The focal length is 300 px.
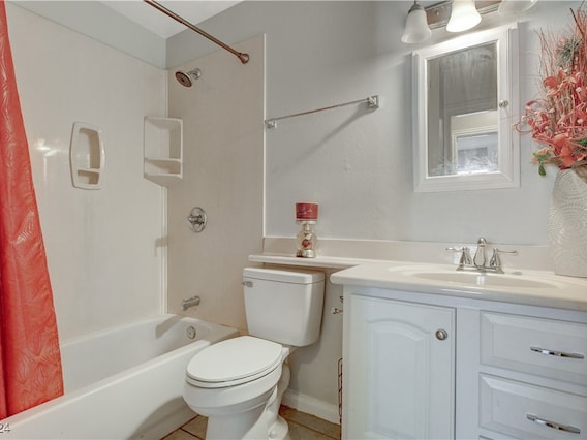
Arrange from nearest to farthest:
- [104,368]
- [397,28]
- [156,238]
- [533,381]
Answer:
[533,381]
[397,28]
[104,368]
[156,238]

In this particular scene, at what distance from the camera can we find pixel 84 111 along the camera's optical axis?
71.8 inches

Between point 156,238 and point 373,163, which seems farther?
point 156,238

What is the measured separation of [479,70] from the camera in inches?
51.9

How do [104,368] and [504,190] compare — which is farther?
[104,368]

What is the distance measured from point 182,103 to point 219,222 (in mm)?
958

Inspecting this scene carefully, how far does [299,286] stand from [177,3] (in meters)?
1.93

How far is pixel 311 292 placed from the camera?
4.92 feet

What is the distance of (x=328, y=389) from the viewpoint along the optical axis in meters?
1.61

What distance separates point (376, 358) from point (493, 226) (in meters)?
0.73

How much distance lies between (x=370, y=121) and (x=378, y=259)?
0.69 metres

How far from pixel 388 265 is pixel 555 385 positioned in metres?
0.64

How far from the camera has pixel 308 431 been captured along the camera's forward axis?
5.03ft

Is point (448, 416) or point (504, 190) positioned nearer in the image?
point (448, 416)

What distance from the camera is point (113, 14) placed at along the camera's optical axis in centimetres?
196

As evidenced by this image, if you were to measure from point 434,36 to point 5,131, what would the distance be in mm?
1862

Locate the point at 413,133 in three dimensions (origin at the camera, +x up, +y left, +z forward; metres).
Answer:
(0.40, -0.55, 1.42)

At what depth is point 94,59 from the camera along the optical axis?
1876 mm

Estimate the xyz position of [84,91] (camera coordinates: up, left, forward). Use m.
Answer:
(0.79, 1.30, 1.82)

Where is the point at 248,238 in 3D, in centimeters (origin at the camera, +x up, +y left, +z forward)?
(-11, 29, 190)

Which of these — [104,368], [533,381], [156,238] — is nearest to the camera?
[533,381]

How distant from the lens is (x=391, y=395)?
1.03 m

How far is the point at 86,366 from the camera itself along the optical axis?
67.1 inches
